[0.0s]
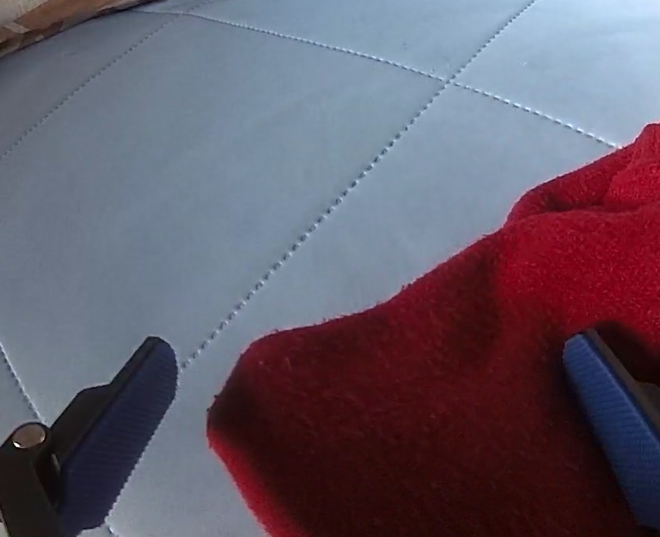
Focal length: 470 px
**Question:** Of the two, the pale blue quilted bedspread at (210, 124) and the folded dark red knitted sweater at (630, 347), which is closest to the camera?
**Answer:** The folded dark red knitted sweater.

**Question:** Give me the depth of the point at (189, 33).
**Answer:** 12.2 in.

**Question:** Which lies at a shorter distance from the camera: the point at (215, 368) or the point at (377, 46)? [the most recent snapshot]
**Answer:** The point at (215, 368).

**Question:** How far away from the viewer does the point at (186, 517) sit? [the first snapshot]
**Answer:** 5.5 in.

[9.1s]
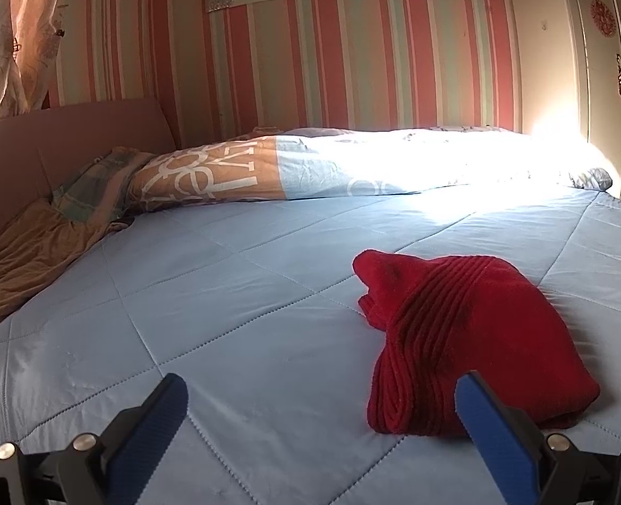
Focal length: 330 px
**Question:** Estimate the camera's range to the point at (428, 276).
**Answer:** 12.9 in.

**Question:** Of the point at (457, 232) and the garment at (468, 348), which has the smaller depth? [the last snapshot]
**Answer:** The garment at (468, 348).

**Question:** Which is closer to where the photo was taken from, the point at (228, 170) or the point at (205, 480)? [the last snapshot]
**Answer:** The point at (205, 480).

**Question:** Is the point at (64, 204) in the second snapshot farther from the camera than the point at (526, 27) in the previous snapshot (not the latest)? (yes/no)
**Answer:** Yes.

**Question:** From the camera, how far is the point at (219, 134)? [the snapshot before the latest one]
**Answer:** 9.2 in.

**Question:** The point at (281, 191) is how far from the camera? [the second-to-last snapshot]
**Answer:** 8.0 in.

